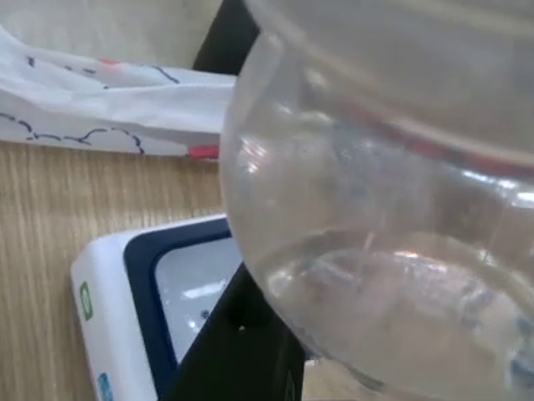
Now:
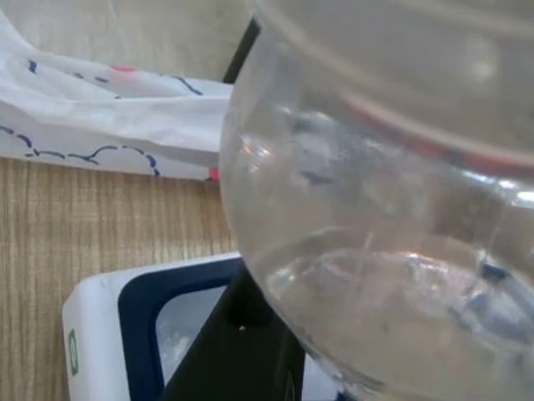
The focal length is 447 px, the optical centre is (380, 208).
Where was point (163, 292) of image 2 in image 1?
[159, 248]
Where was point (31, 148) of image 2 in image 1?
[32, 132]
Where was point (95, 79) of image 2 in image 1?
[83, 70]
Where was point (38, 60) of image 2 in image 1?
[35, 56]
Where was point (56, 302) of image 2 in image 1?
[63, 263]
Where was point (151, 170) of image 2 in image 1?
[136, 149]
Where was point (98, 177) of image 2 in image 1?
[89, 156]
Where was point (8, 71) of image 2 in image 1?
[14, 67]
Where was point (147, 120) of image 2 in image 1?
[133, 105]
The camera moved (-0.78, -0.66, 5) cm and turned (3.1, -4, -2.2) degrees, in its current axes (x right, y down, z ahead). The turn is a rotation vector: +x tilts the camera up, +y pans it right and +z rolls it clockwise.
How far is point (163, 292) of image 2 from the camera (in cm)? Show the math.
Match in image 1: (159, 248)
Lens distortion: small
Without the rotation = (159, 248) rotated by (-3.1, 4, 2.2) degrees = (194, 263)
Shift in x = 194 - 163 = 31 px
Pixels from centre = 194 - 380 = -186 px
Depth = (focal length * move right - pixels from centre * move ahead) / shift = (447 * (-0.78) - (-186) * 5) / 31 = (-348.66 - (-930)) / 31 = 581.34 / 31 = 18.8 cm
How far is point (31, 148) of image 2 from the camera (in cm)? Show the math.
Match in image 1: (32, 132)
Lens distortion: small
Without the rotation = (32, 132) rotated by (-3.1, 4, 2.2) degrees = (85, 148)
Shift in x = 85 - 31 = 54 px
Pixels from centre = 85 - 380 = -295 px
Depth = (focal length * move right - pixels from centre * move ahead) / shift = (447 * (-0.78) - (-295) * 5) / 54 = (-348.66 - (-1475)) / 54 = 1126.34 / 54 = 20.9 cm
